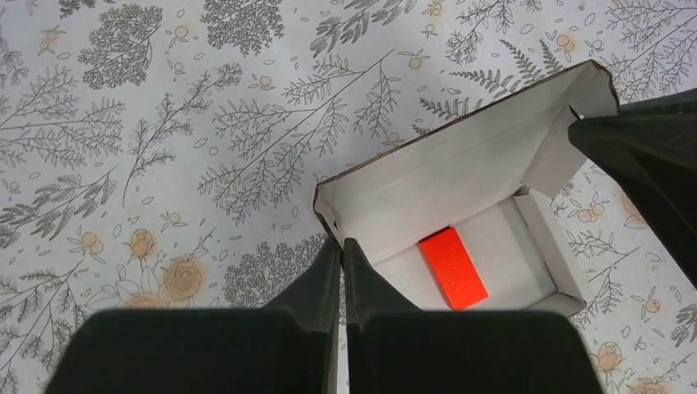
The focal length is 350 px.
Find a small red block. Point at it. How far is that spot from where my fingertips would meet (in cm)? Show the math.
Where the fingertips would meet: pixel (345, 245), depth ≈ 14.9 cm
Small red block: pixel (454, 270), depth ≈ 23.0 cm
Forward = object depth − fingertip depth = 23.0 − 14.9 = 8.1 cm
Right of the fingertips ≈ 7.0 cm
Down from the fingertips ≈ 2.7 cm
Straight-line distance = √(forward² + right² + down²) = √(8.1² + 7.0² + 2.7²) = 11.0 cm
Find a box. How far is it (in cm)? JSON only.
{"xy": [468, 178], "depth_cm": 18.2}
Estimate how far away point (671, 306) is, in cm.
24.3
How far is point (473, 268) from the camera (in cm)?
23.0
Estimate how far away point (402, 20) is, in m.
0.252
